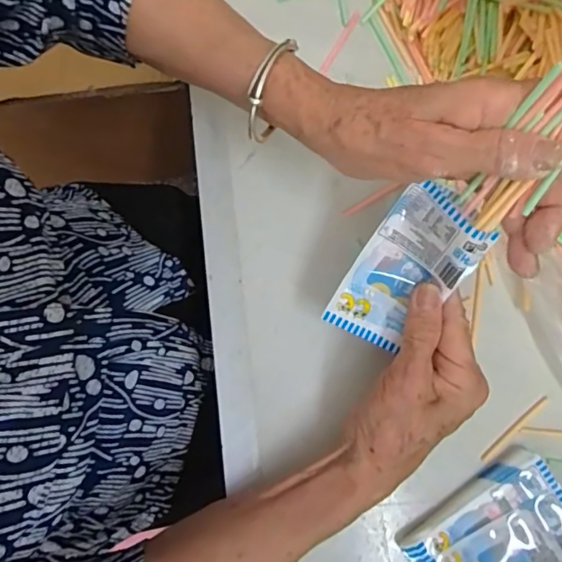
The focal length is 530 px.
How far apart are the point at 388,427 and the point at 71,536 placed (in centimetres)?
26.2

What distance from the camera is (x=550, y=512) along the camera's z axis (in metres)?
0.35

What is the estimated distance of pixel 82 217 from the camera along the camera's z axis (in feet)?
1.45

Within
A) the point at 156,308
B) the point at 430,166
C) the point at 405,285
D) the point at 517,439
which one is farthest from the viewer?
the point at 156,308

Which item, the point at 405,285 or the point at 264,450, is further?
the point at 264,450

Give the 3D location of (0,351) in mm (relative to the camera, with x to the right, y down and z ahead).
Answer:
(-150, 38, 286)

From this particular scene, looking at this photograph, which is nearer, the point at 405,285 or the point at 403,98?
the point at 403,98

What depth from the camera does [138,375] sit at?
404 millimetres

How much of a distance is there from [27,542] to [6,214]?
187 millimetres

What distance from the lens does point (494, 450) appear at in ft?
1.22

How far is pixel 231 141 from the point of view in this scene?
0.41 meters

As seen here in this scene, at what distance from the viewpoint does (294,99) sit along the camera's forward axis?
0.917 feet

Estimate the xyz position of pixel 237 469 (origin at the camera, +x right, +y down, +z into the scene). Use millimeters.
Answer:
(-29, 128, 362)

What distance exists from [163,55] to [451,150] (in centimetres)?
17.9

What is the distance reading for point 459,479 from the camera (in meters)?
0.37

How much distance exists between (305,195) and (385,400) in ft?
0.56

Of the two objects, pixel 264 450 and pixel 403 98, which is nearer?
pixel 403 98

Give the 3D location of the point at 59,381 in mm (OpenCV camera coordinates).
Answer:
(-126, 57, 303)

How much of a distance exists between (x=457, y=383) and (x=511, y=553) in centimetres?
14.1

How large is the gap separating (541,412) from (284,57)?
29.5cm

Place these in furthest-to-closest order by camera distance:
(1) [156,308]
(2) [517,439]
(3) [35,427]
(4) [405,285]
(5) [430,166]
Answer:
(1) [156,308], (2) [517,439], (4) [405,285], (3) [35,427], (5) [430,166]

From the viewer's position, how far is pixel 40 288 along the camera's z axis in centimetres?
31.6

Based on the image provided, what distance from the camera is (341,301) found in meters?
0.33
